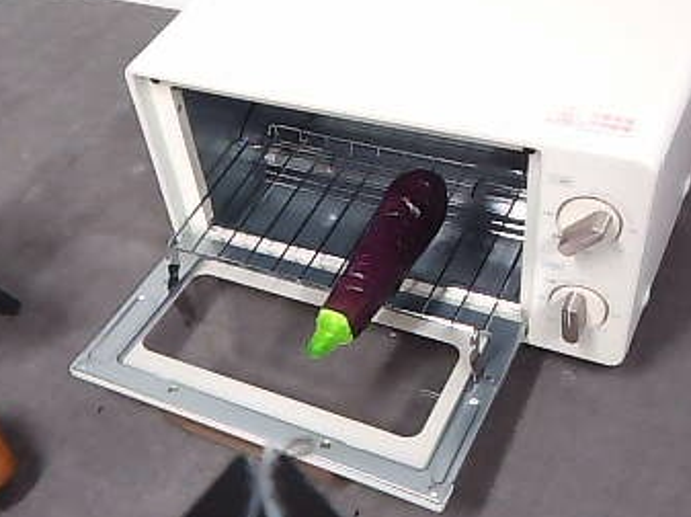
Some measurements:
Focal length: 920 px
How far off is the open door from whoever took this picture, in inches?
27.6 inches

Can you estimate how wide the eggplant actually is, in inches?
1.5 inches

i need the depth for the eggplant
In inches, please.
24.2 inches

